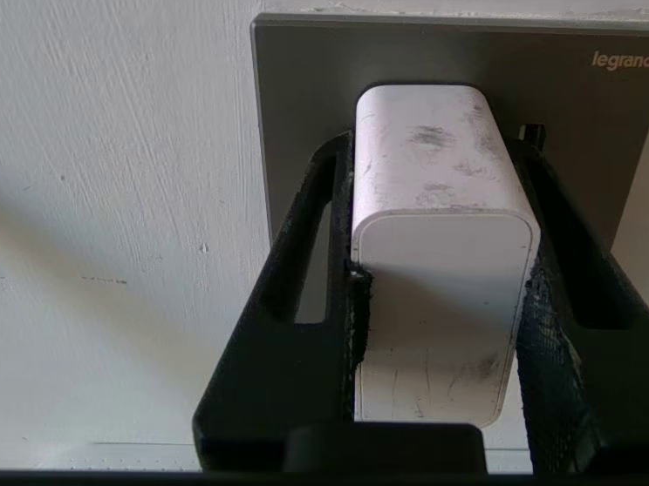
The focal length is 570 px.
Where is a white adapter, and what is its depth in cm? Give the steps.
Pixel: (445, 230)
Edges: (352, 252), (534, 257)
Size in pixels = sqrt((534 - 352)^2 + (257 - 252)^2) = 182 px
Physical size ≈ 2.9 cm
Distance from the camera = focal length * physical size / size in pixels = 570 * 2.9 / 182 = 9.1 cm
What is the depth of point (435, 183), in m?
0.09
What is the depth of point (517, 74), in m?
0.12
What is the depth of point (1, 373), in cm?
18.5
